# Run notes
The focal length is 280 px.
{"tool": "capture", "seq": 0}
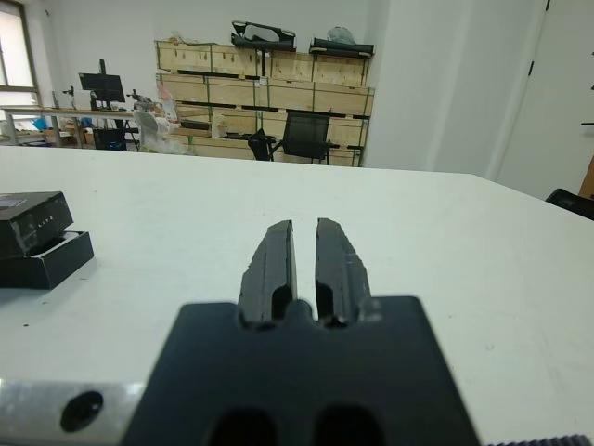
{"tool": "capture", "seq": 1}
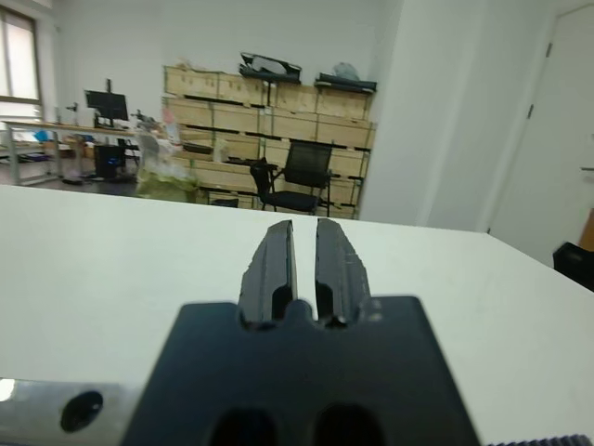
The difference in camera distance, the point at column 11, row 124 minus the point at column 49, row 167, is -0.6 metres.
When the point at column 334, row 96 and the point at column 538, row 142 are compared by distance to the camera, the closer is the point at column 538, row 142.
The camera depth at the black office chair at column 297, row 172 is 2.7 metres.
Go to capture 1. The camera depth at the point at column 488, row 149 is 2.6 metres.
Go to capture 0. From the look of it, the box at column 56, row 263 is 0.2 metres from the camera.
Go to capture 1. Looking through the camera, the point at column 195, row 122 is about 2.9 metres away.
